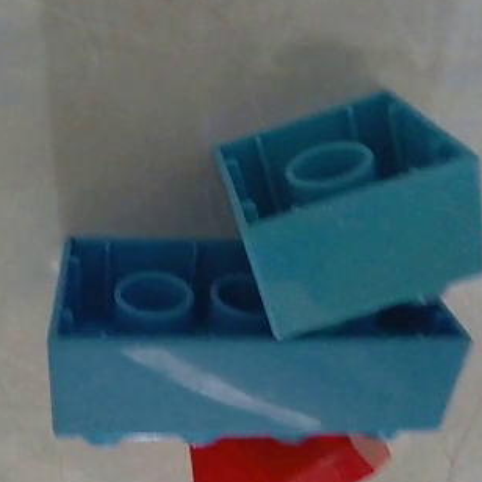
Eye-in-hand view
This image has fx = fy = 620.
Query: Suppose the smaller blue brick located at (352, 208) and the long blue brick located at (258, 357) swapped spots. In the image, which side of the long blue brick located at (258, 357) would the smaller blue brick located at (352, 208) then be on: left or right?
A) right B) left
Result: B) left
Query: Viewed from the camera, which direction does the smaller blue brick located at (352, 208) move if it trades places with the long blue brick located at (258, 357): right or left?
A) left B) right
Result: A) left
